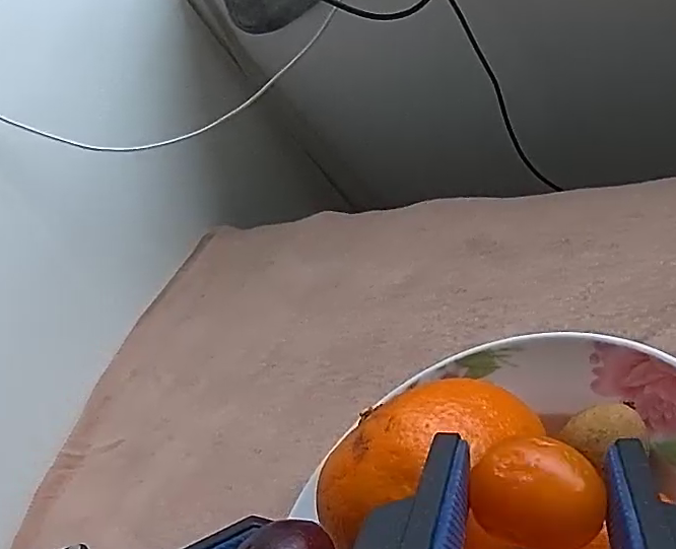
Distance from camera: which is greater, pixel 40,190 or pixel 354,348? pixel 40,190
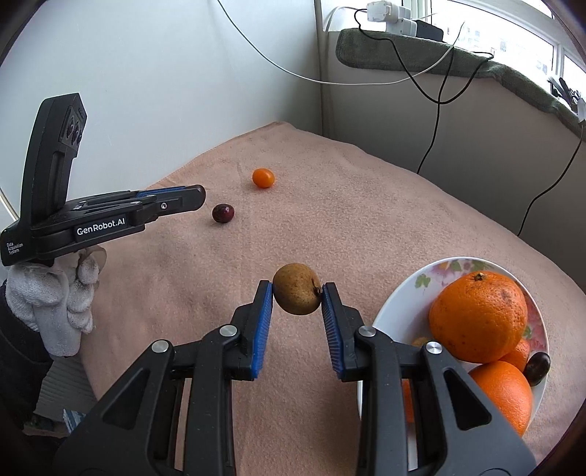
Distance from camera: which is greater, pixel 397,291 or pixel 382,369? pixel 397,291
